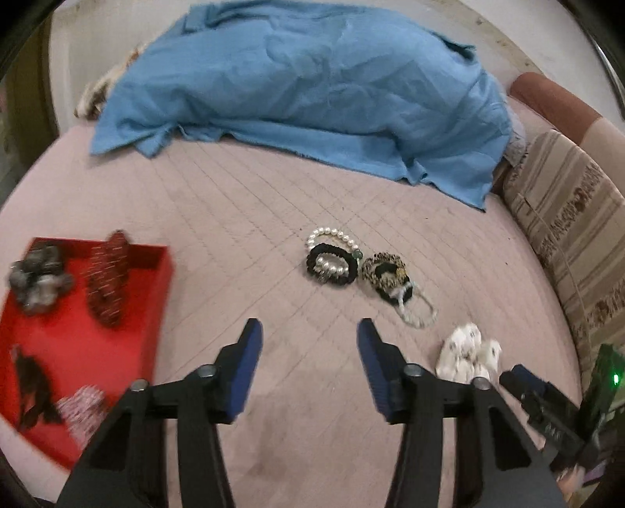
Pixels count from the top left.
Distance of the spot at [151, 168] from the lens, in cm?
Roughly 31.7cm from the viewpoint.
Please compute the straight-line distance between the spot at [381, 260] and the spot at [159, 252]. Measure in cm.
About 25.4cm apart.
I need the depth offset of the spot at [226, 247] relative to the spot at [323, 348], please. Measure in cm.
by 4.4cm
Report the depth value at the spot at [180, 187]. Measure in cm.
30.5cm.
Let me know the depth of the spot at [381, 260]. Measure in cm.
It's about 29.2cm away.
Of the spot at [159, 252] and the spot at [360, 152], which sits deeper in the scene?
The spot at [360, 152] is further away.
